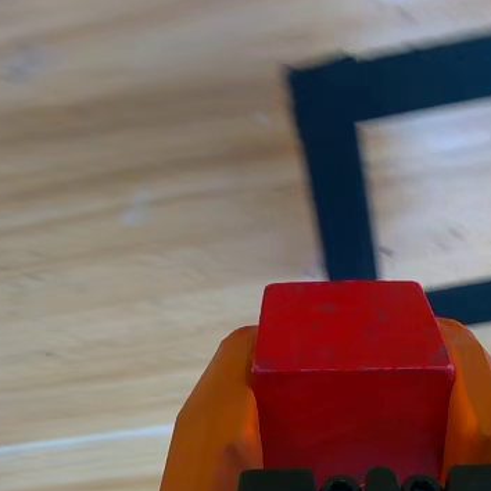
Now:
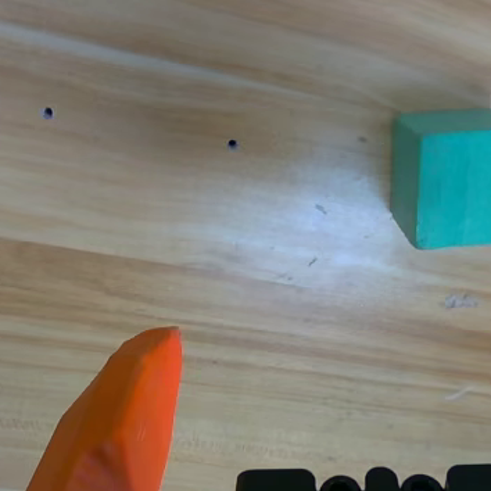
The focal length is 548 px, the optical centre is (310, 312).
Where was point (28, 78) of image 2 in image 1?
out of view
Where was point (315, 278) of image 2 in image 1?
out of view
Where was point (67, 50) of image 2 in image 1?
out of view
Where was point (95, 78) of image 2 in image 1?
out of view
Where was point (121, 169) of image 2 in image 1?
out of view
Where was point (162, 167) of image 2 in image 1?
out of view
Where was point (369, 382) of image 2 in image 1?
[9, 231]
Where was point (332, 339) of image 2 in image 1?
out of view
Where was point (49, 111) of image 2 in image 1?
out of view
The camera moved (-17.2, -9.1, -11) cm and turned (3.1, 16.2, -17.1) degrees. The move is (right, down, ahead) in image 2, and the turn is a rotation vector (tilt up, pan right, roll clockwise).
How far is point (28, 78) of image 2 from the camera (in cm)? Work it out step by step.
Same point in image 1: out of view, so can't triangulate
Depth ≈ 19.0 cm
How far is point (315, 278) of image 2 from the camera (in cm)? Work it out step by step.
Same point in image 1: out of view, so can't triangulate
Depth ≈ 23.8 cm
